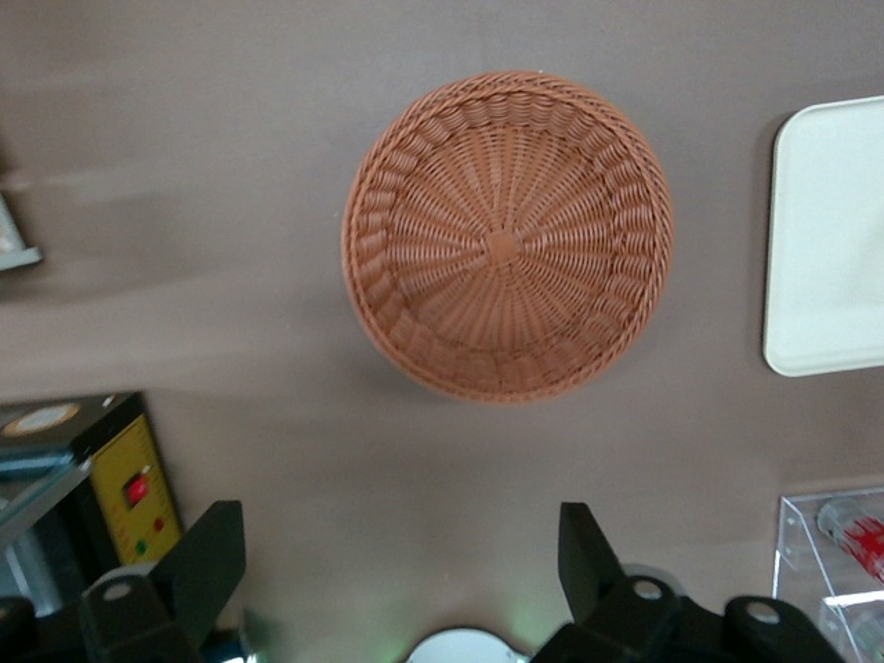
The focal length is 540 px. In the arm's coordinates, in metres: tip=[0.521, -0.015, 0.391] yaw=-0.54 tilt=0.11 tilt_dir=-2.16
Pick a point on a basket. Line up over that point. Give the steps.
Basket: at (507, 235)
Spot straight below the gripper: (432, 286)
Gap right in the image ≈ 0.073 m
Gap up in the image ≈ 0.048 m
Image right, in the arm's axes = (cos(yaw), sin(yaw)) = (cos(-0.54), sin(-0.54)) = (0.858, -0.514)
Image up, in the arm's axes = (-sin(yaw), cos(yaw)) = (0.514, 0.858)
Move = gap right × image right + gap up × image up = 0.073 × (0.858, -0.514) + 0.048 × (0.514, 0.858) = (0.087, 0.004) m
New position = tip + move = (0.521, -0.015) + (0.087, 0.004) = (0.608, -0.011) m
Distance to move = √(0.087² + 0.004²) = 0.087 m
Lined up already (within 0.02 m)? 0.087 ≥ 0.02, so no
